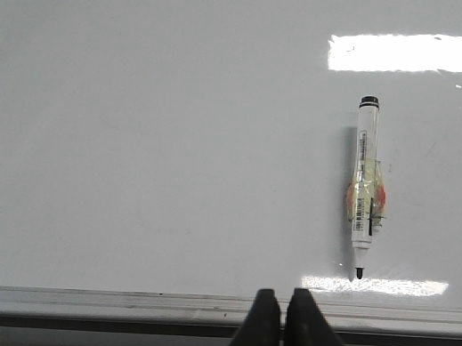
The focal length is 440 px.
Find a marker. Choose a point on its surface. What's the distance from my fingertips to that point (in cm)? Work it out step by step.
Where the fingertips would meet: pixel (283, 320), depth ≈ 11.6 cm
Marker: pixel (368, 111), depth ≈ 33.2 cm
Ahead = object depth - fingertip depth = 33.2 - 11.6 = 21.6 cm
Right of the fingertips ≈ 6.3 cm
Down from the fingertips ≈ -9.7 cm
Distance = √(ahead² + right² + down²) = √(21.6² + 6.3² + (-9.7)²) = 24.5 cm
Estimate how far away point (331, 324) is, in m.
0.314
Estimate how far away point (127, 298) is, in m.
0.314
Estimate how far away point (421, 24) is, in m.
0.389
